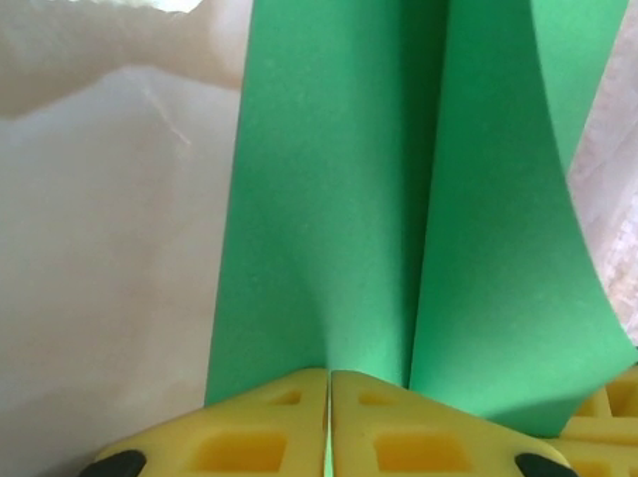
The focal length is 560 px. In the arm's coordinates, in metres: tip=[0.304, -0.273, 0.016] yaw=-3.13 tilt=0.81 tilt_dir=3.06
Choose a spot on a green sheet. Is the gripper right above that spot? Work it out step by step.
Green sheet: at (344, 62)
Spot straight below the gripper: (319, 387)
Gap right in the image ~ 0.004 m
Gap up in the image ~ 0.056 m
Image right, in the arm's axes = (cos(yaw), sin(yaw)) = (cos(-3.13), sin(-3.13)) = (-1.000, -0.012)
Image up, in the arm's axes = (-sin(yaw), cos(yaw)) = (0.012, -1.000)
Move = gap right * image right + gap up * image up = 0.004 * (-1.000, -0.012) + 0.056 * (0.012, -1.000) = (-0.003, -0.056) m
Goal = tip + move = (0.304, -0.273) + (-0.003, -0.056) = (0.301, -0.329) m
Distance to move = sqrt((-0.003)**2 + (-0.056)**2) = 0.056 m
Lined up (within 0.02 m)? 0.056 >= 0.02, so no
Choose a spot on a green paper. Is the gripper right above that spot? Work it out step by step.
Green paper: at (520, 335)
Spot straight below the gripper: (319, 387)
Gap right in the image ~ 0.026 m
Gap up in the image ~ 0.009 m
Image right, in the arm's axes = (cos(yaw), sin(yaw)) = (cos(-3.13), sin(-3.13)) = (-1.000, -0.012)
Image up, in the arm's axes = (-sin(yaw), cos(yaw)) = (0.012, -1.000)
Move = gap right * image right + gap up * image up = 0.026 * (-1.000, -0.012) + 0.009 * (0.012, -1.000) = (-0.026, -0.009) m
Goal = tip + move = (0.304, -0.273) + (-0.026, -0.009) = (0.278, -0.282) m
Distance to move = sqrt((-0.026)**2 + (-0.009)**2) = 0.028 m
Lined up (within 0.02 m)? 0.028 >= 0.02, so no
